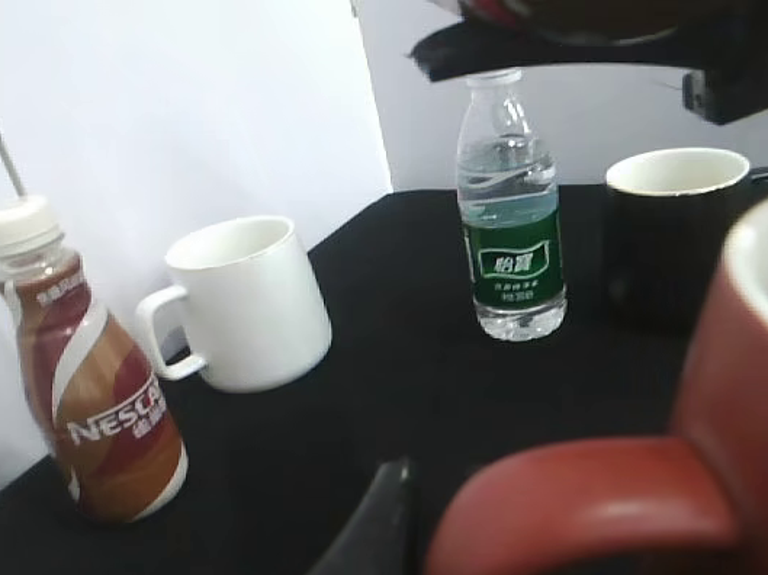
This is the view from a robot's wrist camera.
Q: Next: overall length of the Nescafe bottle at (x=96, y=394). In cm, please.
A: 16.1 cm
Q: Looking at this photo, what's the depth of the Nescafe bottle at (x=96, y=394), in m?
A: 0.337 m
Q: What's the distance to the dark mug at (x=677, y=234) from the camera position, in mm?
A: 415 mm
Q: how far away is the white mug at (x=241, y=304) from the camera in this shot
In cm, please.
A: 43.9 cm
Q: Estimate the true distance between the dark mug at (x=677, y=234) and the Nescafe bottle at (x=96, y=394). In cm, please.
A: 32.2 cm
